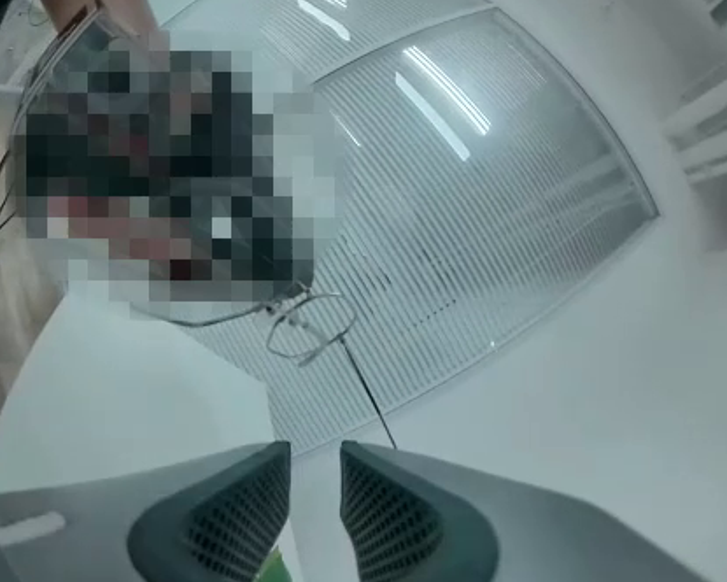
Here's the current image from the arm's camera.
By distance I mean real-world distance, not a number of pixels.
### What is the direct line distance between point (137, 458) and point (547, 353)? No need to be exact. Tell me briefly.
The distance of point (137, 458) from point (547, 353) is about 946 millimetres.

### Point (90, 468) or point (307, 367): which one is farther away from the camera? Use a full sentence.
Between point (90, 468) and point (307, 367), the one lying at greater depth is point (307, 367).

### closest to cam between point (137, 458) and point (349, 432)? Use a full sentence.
Looking at point (137, 458) and point (349, 432), what sits nearer the lens is point (137, 458).

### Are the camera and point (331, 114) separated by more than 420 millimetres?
yep

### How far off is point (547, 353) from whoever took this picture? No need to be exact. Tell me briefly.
The distance between the lens and point (547, 353) is 663 millimetres.

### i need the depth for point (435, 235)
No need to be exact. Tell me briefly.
The range from the camera to point (435, 235) is 749 millimetres.

